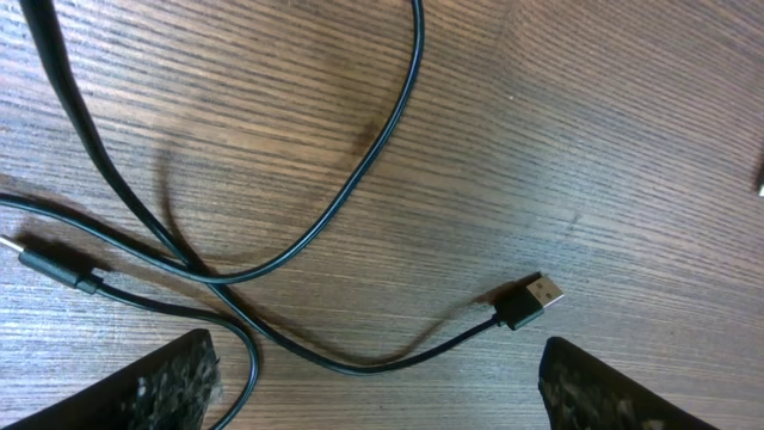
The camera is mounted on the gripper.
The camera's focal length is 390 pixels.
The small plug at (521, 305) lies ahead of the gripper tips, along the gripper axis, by 64 millimeters.
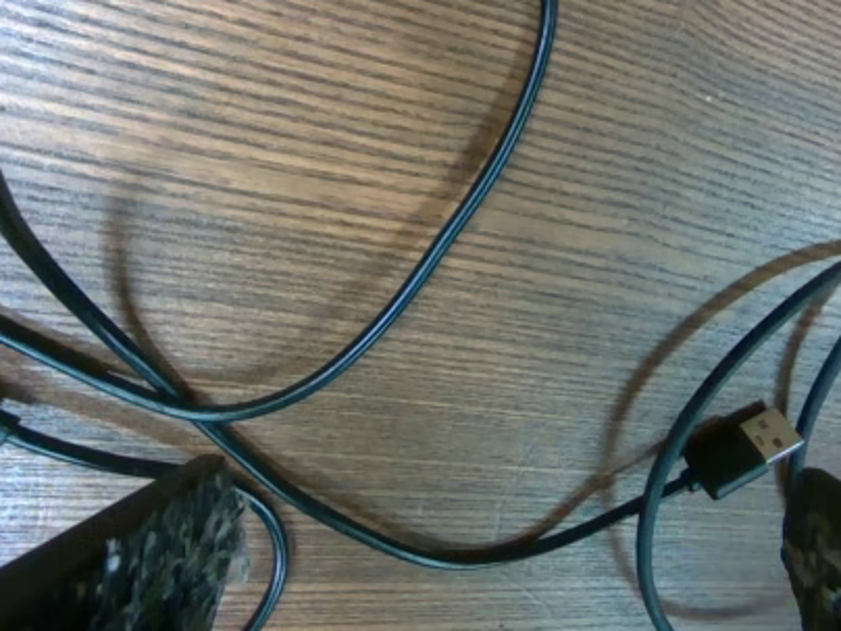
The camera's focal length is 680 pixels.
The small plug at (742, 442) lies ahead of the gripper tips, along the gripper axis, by 64 millimeters.
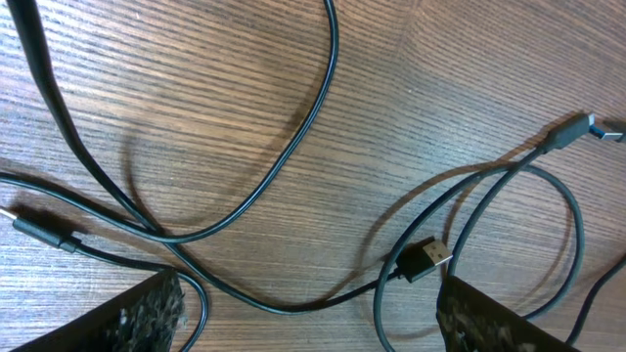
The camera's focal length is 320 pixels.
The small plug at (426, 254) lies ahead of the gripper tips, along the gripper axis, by 66 millimeters.
